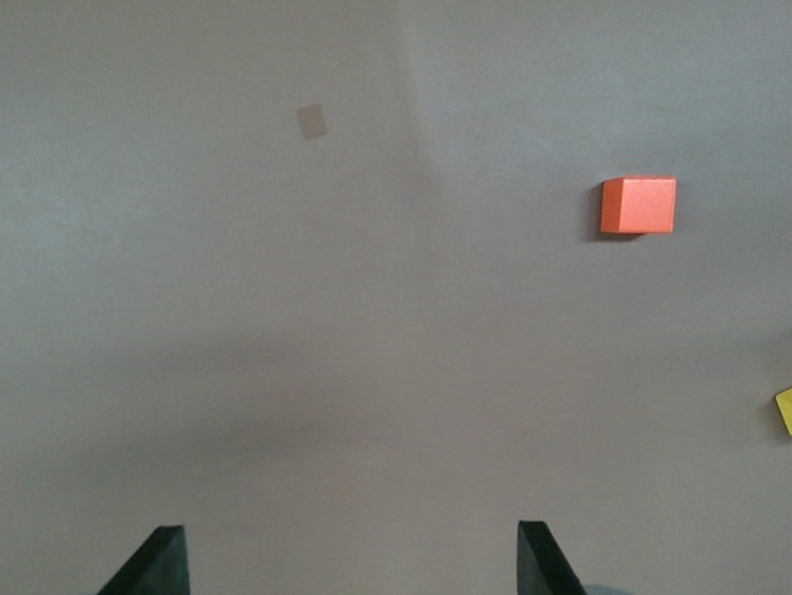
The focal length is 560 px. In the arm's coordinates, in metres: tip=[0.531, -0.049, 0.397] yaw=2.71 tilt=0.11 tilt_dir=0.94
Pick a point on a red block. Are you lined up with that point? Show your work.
Red block: pixel (637, 200)
Going straight down, the gripper lands at: (388, 307)
Gap right in the image ~ 0.224 m
Gap up in the image ~ 0.098 m
Image right, in the arm's axes = (cos(yaw), sin(yaw)) = (cos(2.71), sin(2.71)) = (-0.908, 0.418)
Image up, in the arm's axes = (-sin(yaw), cos(yaw)) = (-0.418, -0.908)
Move = gap right * image right + gap up * image up = 0.224 * (-0.908, 0.418) + 0.098 * (-0.418, -0.908) = (-0.244, 0.005) m
Goal = tip + move = (0.531, -0.049) + (-0.244, 0.005) = (0.287, -0.044) m
Length of the move = sqrt((-0.244)**2 + 0.005**2) = 0.244 m
Lined up (within 0.02 m)? 0.244 >= 0.02, so no
